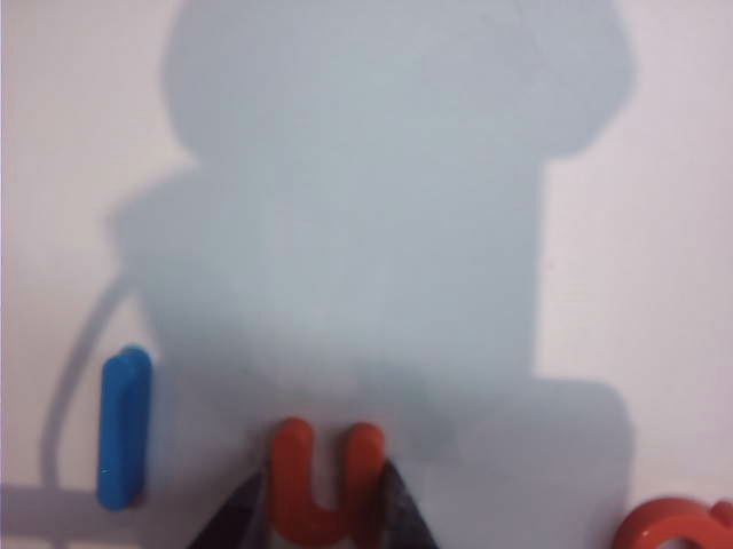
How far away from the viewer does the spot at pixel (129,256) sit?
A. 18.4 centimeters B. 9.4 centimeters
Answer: B
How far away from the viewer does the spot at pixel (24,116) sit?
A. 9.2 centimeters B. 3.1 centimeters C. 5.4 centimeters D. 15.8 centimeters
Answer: A
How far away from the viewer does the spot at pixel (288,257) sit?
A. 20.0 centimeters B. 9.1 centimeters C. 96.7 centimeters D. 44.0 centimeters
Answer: B
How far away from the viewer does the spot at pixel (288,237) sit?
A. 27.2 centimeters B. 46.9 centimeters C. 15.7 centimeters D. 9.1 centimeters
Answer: D
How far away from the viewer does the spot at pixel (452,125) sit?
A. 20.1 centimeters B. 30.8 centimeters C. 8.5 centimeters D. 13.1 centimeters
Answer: C
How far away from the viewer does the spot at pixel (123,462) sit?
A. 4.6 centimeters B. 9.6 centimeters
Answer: B
